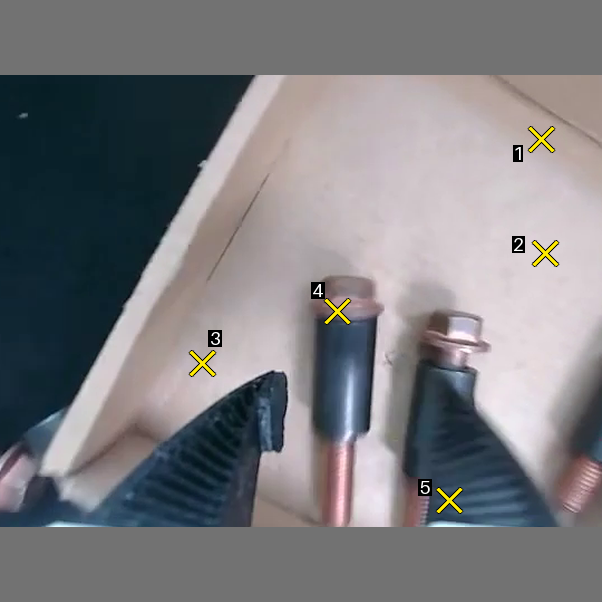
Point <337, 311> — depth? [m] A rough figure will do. 0.14m
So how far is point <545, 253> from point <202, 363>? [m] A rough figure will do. 0.11m
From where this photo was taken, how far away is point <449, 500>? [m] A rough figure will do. 0.09m
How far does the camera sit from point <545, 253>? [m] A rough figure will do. 0.15m
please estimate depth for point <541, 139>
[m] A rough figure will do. 0.15m
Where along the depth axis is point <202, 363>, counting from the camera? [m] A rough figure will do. 0.15m
